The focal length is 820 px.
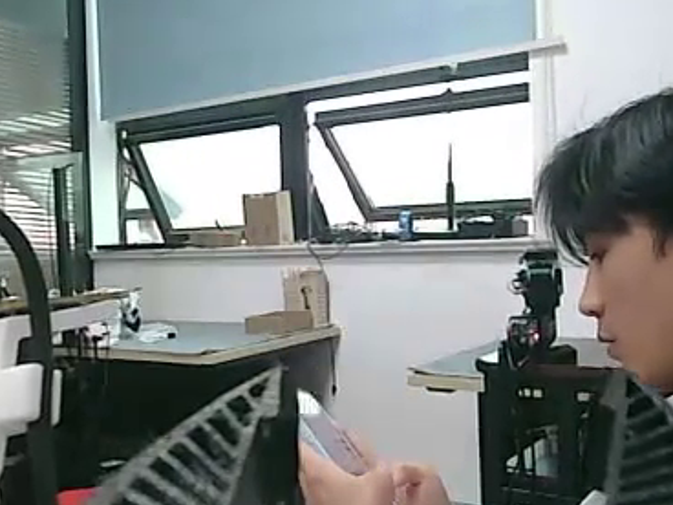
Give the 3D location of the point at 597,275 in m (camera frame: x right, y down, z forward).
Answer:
(0.219, 0.019, 0.679)

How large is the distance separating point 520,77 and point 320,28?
0.666 meters

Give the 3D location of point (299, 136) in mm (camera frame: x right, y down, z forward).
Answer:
(-120, -376, 2676)

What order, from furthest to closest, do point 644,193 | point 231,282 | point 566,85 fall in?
1. point 231,282
2. point 566,85
3. point 644,193

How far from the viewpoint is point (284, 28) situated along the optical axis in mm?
2601

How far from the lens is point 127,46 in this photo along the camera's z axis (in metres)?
3.046

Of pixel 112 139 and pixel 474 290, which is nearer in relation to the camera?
pixel 474 290

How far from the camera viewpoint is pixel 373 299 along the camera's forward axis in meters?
2.538

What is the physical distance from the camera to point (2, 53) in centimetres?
303.8

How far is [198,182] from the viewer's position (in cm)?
299.2

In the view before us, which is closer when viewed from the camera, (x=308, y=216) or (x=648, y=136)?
(x=648, y=136)

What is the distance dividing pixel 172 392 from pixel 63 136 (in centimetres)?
110.1

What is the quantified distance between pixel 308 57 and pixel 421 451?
124.2cm

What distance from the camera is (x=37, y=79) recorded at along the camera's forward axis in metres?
3.109

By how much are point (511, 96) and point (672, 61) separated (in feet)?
1.477

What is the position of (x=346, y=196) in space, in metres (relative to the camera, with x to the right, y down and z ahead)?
(0.032, -0.175, 2.576)

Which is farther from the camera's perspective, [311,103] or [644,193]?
[311,103]

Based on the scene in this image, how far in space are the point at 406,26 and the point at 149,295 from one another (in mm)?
1437

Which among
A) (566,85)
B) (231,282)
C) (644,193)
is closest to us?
(644,193)

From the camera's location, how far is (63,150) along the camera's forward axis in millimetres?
3160

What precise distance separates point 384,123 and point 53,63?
139.6 centimetres

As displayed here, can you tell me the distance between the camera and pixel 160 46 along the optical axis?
9.664 feet

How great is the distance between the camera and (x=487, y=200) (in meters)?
2.273
